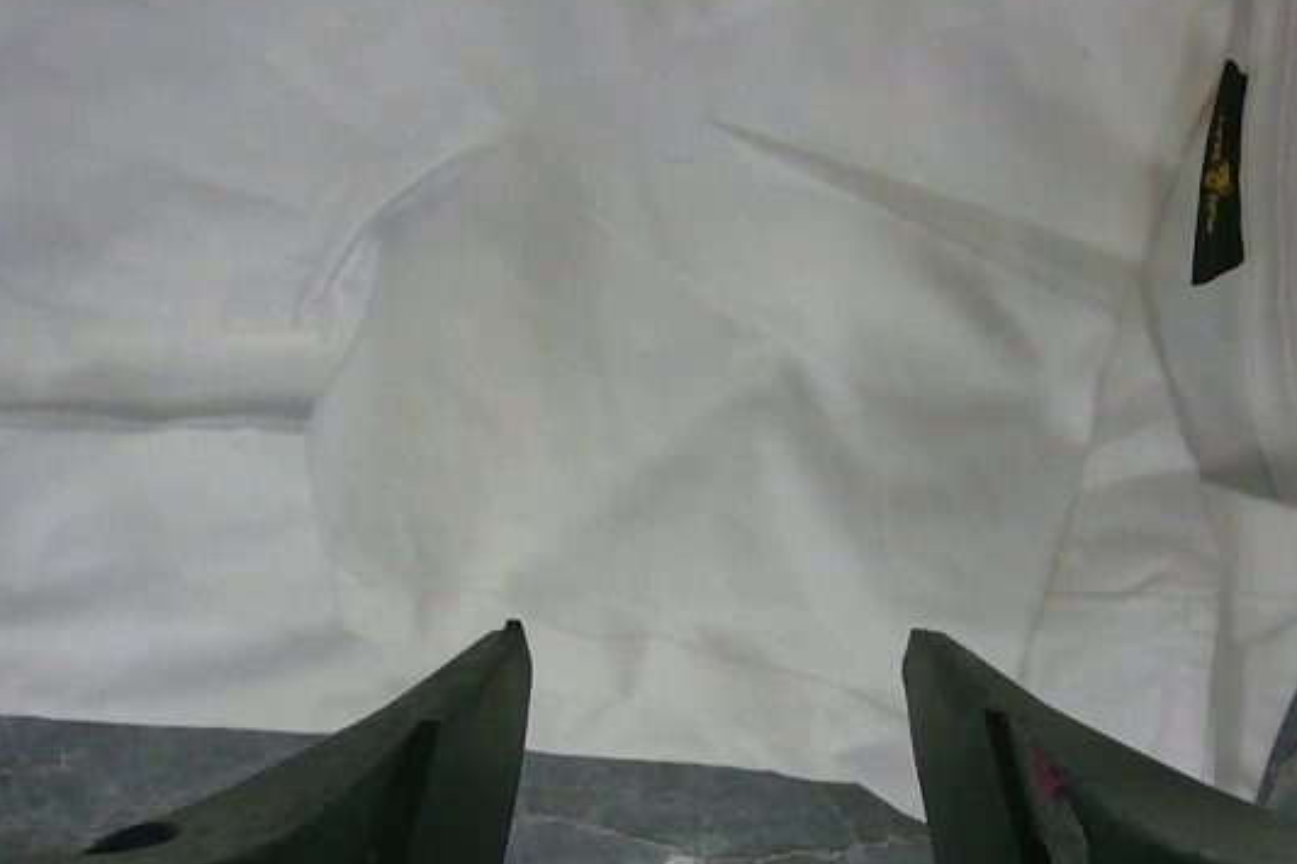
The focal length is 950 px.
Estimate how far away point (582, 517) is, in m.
0.266
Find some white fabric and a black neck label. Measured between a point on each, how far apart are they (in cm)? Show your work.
White fabric: at (789, 341), depth ≈ 23.9 cm
Black neck label: at (1222, 247), depth ≈ 19.7 cm
Gap in the image plane ≈ 8.9 cm
Depth gap = 23.9 - 19.7 = 4.2 cm
Straight-line distance = √(gap in the image plane² + depth gap²) = √(8.9² + 4.2²) = 9.8 cm
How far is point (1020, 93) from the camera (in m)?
0.205
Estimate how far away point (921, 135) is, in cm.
21.1
